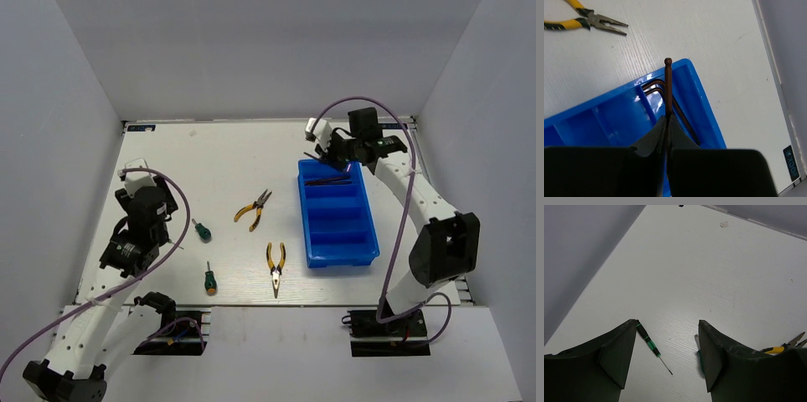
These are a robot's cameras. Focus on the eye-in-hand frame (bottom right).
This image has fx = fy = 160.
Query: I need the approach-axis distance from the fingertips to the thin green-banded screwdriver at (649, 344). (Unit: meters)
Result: 0.081 m
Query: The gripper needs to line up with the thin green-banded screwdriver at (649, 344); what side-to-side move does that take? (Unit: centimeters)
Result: left 4.8 cm
